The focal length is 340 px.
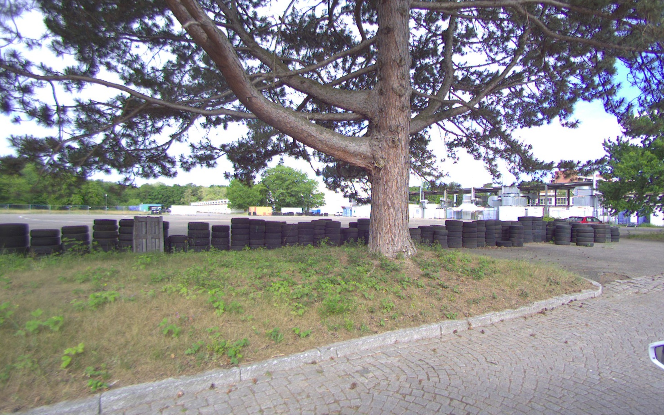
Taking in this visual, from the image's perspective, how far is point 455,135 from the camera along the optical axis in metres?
14.5

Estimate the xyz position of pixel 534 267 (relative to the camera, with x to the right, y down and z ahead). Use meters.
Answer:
(4.49, 1.24, 7.64)

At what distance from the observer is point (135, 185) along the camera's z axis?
8.59 m

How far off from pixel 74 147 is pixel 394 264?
8.25 m

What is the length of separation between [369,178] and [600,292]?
5074mm

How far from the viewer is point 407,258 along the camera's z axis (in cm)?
730

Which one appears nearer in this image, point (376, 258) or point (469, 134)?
point (376, 258)

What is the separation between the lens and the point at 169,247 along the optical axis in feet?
35.6

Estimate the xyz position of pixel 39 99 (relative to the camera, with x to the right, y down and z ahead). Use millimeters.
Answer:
(-6141, -2208, 7078)

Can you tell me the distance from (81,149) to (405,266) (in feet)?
25.2

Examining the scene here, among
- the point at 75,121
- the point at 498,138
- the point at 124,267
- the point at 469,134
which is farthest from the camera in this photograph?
the point at 469,134

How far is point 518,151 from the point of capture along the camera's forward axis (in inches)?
449

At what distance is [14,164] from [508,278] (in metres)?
10.6

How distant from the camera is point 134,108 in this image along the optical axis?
7.31m

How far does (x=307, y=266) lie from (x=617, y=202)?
24.5m

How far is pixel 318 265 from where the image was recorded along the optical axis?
7188 millimetres

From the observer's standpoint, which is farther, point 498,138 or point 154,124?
point 498,138

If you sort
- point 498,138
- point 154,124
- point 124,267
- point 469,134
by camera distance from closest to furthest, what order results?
1. point 124,267
2. point 154,124
3. point 498,138
4. point 469,134

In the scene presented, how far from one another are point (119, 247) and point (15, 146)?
377 centimetres

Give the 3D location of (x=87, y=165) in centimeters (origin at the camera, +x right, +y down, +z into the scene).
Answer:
(-576, -99, 794)

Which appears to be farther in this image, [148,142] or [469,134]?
[469,134]

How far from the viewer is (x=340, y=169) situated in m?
13.9

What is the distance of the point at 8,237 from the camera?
8328 mm
